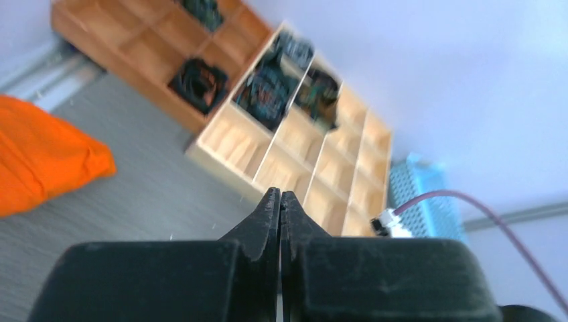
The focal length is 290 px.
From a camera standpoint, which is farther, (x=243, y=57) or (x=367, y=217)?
(x=367, y=217)

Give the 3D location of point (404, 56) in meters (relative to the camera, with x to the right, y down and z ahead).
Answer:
(0.292, -0.256, 0.692)

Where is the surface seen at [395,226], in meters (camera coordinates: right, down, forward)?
(0.152, 0.087, 0.393)

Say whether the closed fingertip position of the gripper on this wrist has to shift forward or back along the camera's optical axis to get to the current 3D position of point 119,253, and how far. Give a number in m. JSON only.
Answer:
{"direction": "back", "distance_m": 0.116}

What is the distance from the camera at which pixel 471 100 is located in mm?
722

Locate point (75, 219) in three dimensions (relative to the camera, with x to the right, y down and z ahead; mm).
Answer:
(-259, 70, 356)

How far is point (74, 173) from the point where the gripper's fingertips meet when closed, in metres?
0.308

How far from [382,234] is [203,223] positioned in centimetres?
26.8

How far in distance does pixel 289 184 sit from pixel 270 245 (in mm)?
513

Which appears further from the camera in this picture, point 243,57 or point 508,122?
point 508,122

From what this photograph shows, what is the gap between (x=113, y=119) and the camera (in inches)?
16.84

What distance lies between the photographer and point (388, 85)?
0.762 m

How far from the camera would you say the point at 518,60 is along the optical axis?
62.4 cm

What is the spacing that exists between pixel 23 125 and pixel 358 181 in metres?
0.635

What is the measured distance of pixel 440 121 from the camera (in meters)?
0.792

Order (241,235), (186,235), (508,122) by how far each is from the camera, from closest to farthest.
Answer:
(241,235), (186,235), (508,122)

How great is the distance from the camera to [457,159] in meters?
0.865

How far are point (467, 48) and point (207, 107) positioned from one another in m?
0.582

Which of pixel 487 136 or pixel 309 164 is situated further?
pixel 487 136

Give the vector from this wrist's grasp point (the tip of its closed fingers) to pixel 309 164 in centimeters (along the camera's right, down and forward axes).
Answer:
(5.8, -1.4, 47.2)

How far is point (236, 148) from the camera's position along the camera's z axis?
1.784 feet

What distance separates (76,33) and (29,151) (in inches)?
8.06

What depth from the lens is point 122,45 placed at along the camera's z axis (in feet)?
1.456

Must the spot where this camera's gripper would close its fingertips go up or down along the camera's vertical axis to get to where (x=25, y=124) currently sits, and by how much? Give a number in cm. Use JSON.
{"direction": "up", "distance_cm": 6.3}

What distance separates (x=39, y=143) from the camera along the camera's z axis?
0.327 m

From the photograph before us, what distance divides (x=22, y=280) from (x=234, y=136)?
35.5cm

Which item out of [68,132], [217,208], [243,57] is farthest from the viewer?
[243,57]
